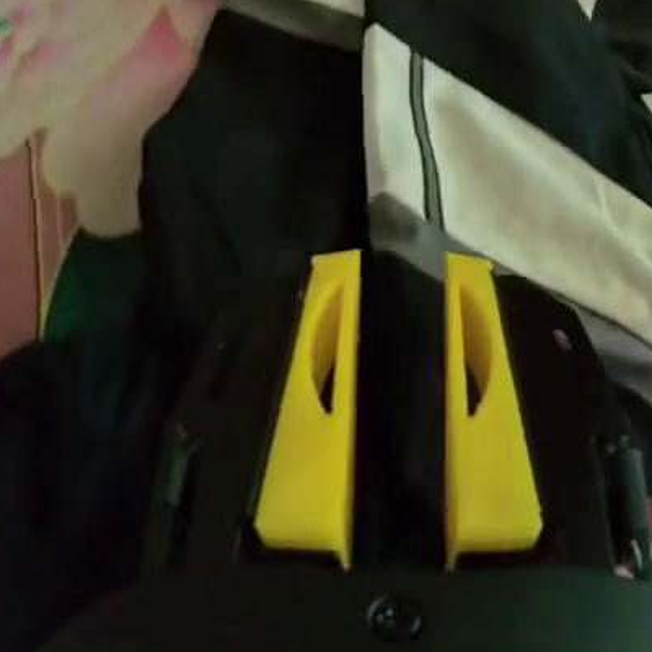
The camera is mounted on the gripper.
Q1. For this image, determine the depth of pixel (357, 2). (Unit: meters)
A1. 0.317 meters

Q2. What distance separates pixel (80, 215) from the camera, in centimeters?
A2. 32.0 centimeters

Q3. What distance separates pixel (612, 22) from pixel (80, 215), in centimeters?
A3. 51.1 centimeters

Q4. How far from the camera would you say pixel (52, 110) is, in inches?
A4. 13.6 inches

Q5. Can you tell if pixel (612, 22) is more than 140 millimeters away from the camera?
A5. yes

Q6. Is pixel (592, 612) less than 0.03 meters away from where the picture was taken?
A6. no

